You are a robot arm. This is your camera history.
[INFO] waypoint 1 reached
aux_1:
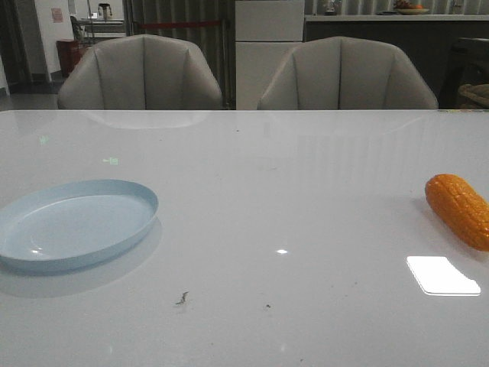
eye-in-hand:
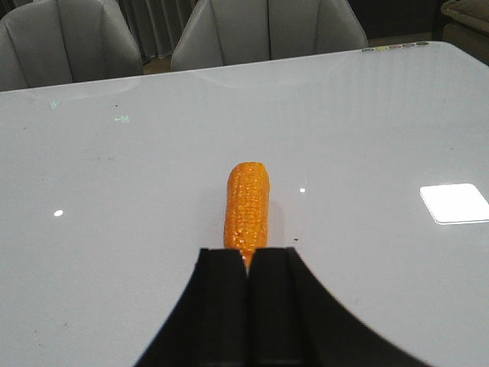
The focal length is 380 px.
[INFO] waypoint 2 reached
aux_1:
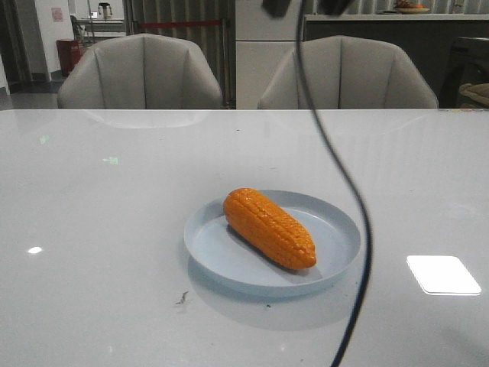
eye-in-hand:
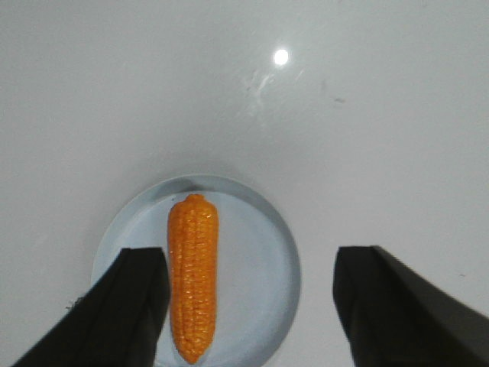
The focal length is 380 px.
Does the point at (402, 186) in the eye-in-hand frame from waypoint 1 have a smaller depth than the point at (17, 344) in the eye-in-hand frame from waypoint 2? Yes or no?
no
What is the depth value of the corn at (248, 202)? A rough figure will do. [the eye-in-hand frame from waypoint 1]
34 cm
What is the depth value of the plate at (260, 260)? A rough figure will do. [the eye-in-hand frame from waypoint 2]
35 cm
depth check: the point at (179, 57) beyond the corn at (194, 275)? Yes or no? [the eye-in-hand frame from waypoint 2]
yes
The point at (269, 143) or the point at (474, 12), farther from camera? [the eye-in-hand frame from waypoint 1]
the point at (474, 12)
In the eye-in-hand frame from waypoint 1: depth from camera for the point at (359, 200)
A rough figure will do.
39 cm
